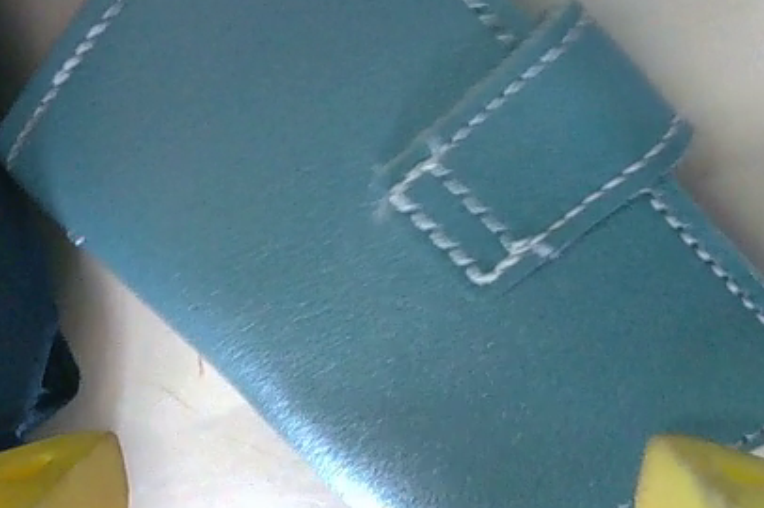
fingertip plane to the teal wallet: 15 mm
the teal wallet in-plane gripper correction: Right 4 mm and up 25 mm
